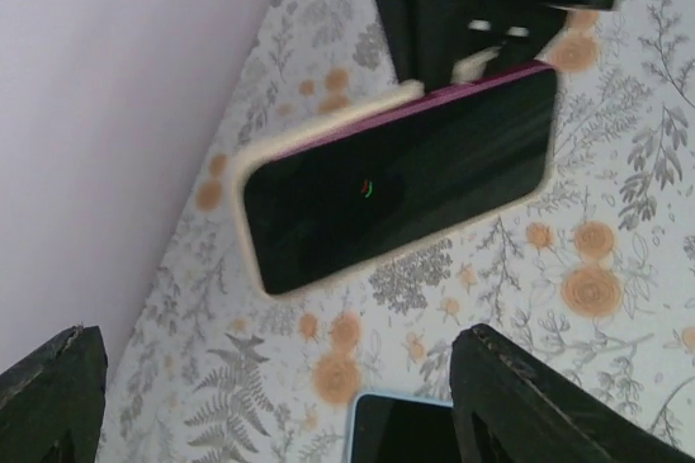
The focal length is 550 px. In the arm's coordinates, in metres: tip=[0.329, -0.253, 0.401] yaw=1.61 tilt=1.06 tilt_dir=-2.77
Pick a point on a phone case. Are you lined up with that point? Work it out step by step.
Phone case: at (403, 102)
Where the gripper would land if lowered vertically: (570, 447)
Gap right in the image: about 0.003 m
Gap up in the image: about 0.112 m
Image right, in the arm's axes = (cos(yaw), sin(yaw)) = (cos(1.61), sin(1.61)) = (-0.039, 0.999)
Image up, in the arm's axes = (-sin(yaw), cos(yaw)) = (-0.999, -0.039)
Move = gap right * image right + gap up * image up = 0.003 * (-0.039, 0.999) + 0.112 * (-0.999, -0.039) = (-0.112, -0.001) m
New position = tip + move = (0.329, -0.253) + (-0.112, -0.001) = (0.217, -0.254) m
Length of the move = sqrt((-0.112)^2 + (-0.001)^2) = 0.112 m
Lined up (within 0.02 m)? 0.112 >= 0.02, so no
